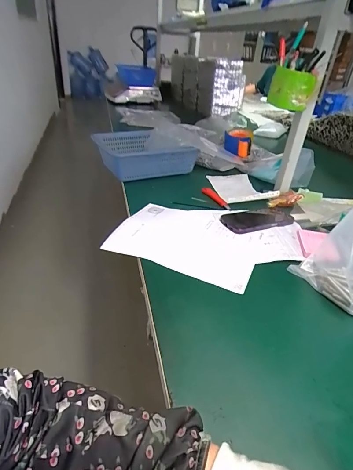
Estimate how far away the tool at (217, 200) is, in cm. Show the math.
Edge pixels: (202, 188), (230, 208)
Physical size across the line of sight ≈ 9.3 cm
Apparent size = sqrt((230 - 202)^2 + (208 - 188)^2) = 34 px
Focal length ≈ 300 px
Depth = focal length * physical size / apparent size = 300 * 9.3 / 34 = 82.1 cm
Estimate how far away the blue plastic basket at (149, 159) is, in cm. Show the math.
Edge pixels: (101, 158), (198, 151)
Physical size across the line of sight ≈ 29.9 cm
Apparent size = sqrt((198 - 101)^2 + (158 - 151)^2) = 97 px
Depth = focal length * physical size / apparent size = 300 * 29.9 / 97 = 92.5 cm
